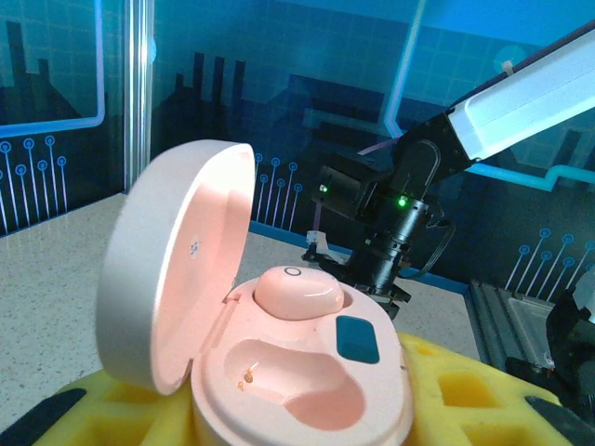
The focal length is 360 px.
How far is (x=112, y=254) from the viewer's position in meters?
0.056

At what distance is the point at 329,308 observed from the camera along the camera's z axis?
0.286ft

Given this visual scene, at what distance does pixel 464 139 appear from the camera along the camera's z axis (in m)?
0.328

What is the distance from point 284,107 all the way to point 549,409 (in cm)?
66.1

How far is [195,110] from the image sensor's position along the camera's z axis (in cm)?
72.4

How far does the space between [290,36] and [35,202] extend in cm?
51.6

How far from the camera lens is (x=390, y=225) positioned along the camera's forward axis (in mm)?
379

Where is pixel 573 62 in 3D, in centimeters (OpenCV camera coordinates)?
(21.7, -12.6, 28.2)

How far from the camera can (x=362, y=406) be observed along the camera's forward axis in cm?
6.3

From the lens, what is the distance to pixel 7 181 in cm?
54.8

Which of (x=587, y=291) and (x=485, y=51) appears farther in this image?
(x=485, y=51)

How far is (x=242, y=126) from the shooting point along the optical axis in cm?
70.8

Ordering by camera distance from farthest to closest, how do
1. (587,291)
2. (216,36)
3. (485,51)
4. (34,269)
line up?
1. (216,36)
2. (485,51)
3. (34,269)
4. (587,291)

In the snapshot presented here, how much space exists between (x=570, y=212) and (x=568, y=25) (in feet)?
0.936

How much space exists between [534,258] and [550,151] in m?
0.187

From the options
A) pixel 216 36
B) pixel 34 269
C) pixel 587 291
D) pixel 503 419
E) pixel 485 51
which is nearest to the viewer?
pixel 503 419

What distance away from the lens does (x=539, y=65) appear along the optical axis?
0.964 ft

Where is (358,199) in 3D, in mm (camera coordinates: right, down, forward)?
(67, -25, 397)

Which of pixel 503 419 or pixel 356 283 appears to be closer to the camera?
pixel 503 419

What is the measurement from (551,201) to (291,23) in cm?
53.2

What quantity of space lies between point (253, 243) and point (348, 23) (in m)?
0.409

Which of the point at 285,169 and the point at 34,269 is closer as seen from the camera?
the point at 34,269

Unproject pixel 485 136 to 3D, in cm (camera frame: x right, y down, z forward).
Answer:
(16.8, -7.7, 32.1)
